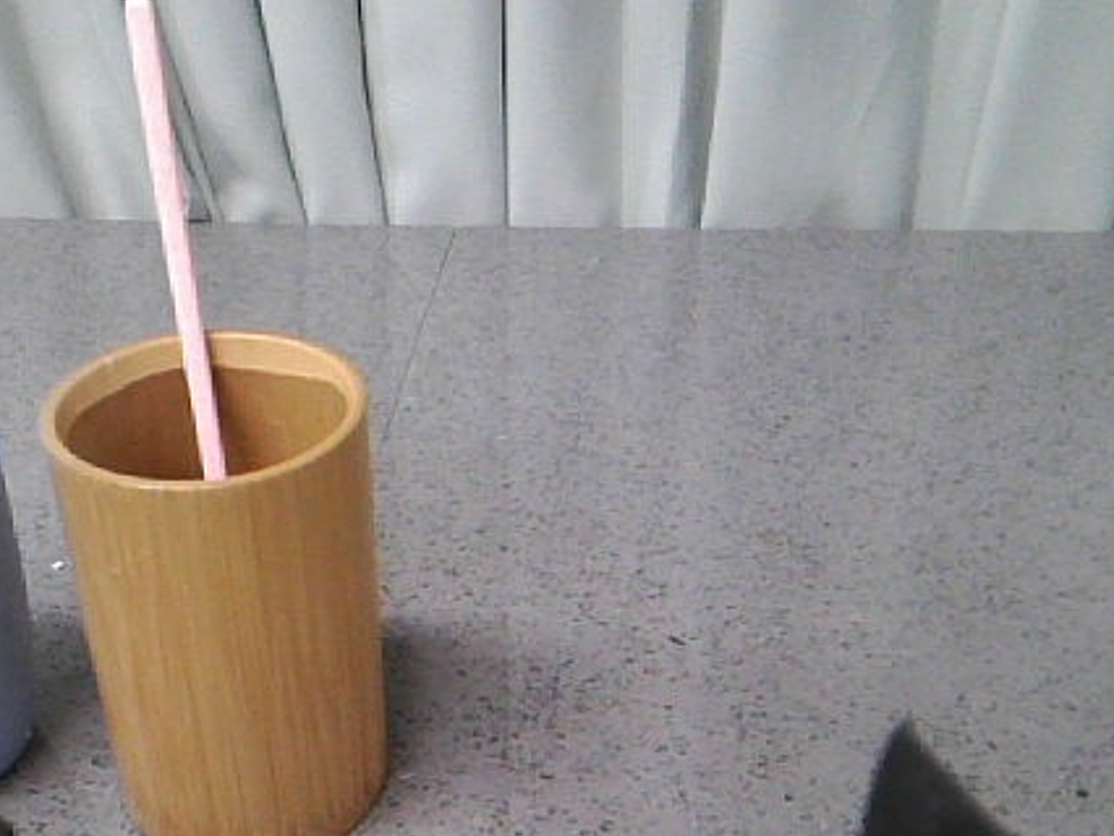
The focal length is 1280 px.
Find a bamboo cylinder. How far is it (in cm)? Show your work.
Position in the image: (234, 599)
Endpoints: (84, 613), (378, 588)
Apparent size = sqrt((378 - 84)**2 + (613 - 588)**2) = 295 px
Physical size ~ 7.6 cm
Distance from the camera = focal length * physical size / apparent size = 1280 * 7.6 / 295 = 33.0 cm
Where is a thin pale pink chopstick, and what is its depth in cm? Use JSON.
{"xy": [171, 236], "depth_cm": 34.1}
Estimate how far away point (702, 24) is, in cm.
67.7
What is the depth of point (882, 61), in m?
0.667
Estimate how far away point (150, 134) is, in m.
0.325
